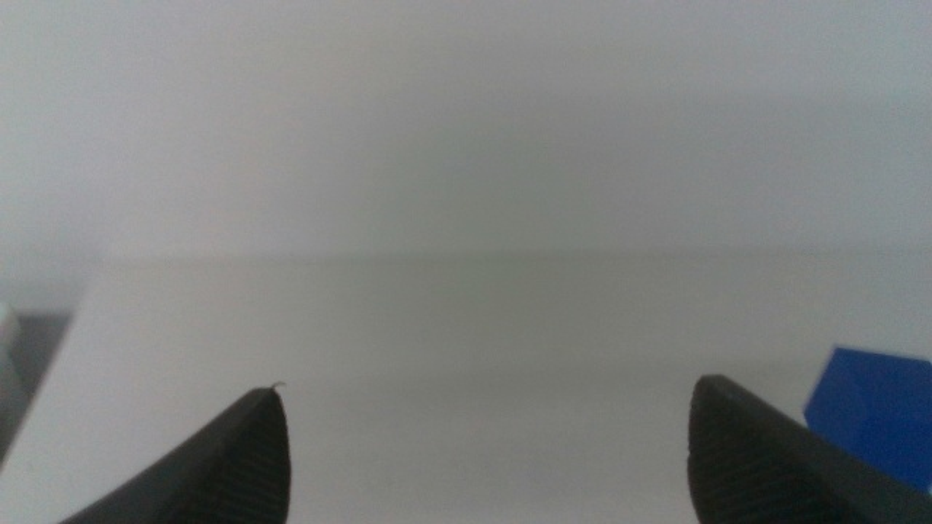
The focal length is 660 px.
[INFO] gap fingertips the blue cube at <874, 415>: 11.3 in.
